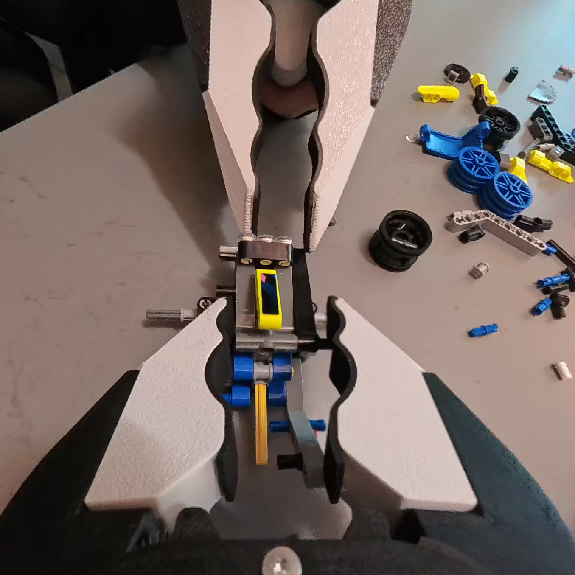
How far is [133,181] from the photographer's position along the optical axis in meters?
0.21

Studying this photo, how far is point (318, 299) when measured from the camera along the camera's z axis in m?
0.19

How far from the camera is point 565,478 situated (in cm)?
16.4

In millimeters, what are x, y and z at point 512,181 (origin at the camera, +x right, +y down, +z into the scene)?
(157, -71, 255)

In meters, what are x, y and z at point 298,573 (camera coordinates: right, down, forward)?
(0.002, 0.042, 0.045)

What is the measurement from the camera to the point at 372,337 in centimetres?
10.5

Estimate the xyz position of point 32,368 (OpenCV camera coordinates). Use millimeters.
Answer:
(-115, 38, 148)

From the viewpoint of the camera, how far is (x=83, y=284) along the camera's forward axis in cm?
17.3

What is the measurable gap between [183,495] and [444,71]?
39.1 centimetres

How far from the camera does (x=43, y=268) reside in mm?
174

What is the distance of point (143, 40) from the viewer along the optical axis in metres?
0.27

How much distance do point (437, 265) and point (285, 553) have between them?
0.20m

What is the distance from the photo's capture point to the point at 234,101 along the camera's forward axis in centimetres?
15.4

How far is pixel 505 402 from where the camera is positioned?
0.591 feet

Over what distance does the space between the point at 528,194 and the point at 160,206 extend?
0.24 meters
